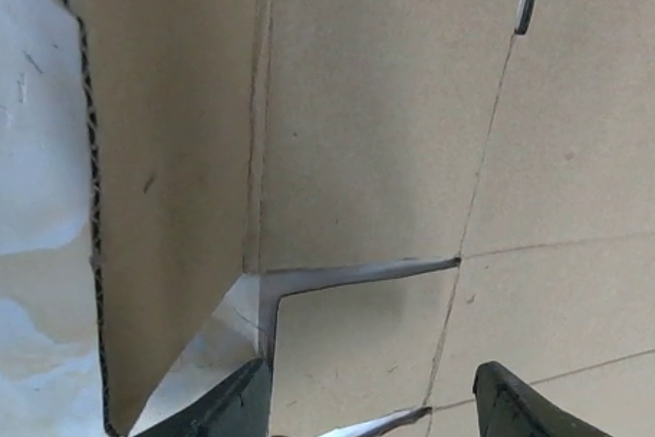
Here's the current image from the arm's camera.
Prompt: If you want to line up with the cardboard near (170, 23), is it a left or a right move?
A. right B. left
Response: B. left

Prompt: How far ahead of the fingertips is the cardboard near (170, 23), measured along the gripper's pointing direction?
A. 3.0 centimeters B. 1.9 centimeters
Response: B. 1.9 centimeters

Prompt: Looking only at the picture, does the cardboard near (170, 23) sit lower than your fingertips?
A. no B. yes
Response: A. no

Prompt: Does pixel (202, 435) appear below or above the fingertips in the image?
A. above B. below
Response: B. below

